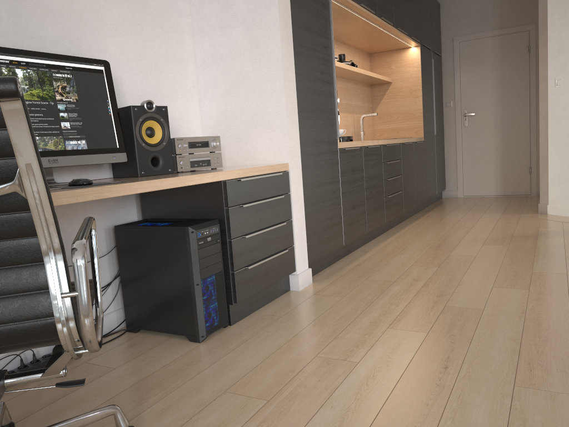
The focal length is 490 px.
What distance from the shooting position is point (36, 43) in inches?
82.4

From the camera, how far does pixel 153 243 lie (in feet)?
7.35

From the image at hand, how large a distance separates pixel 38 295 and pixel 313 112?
2.32 metres

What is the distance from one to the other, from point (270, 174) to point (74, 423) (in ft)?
5.19

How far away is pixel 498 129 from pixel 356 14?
3309 mm

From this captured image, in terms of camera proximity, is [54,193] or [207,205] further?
[207,205]

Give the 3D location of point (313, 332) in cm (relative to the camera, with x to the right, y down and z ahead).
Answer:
(13, 54, 223)

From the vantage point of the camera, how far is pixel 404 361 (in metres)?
1.86

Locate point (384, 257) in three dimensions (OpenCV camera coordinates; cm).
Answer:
(73, 32, 358)

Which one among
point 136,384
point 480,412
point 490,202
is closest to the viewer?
point 480,412

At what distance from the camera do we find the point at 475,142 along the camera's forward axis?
6.60 meters

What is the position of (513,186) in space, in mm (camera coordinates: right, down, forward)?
(2995, -353, 6455)

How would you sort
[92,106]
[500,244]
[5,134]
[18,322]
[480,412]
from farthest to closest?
1. [500,244]
2. [92,106]
3. [480,412]
4. [18,322]
5. [5,134]

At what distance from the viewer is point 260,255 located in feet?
8.35

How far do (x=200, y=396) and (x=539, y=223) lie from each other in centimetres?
381

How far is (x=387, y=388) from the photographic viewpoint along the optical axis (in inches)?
65.7

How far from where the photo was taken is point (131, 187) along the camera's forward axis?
1768mm

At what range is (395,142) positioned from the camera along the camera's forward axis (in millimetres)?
4713

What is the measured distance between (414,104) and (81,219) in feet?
14.4

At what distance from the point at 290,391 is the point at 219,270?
0.75 m

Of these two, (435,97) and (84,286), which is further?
(435,97)

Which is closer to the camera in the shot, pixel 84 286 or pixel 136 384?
pixel 84 286

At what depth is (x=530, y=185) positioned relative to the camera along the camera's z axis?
635 cm
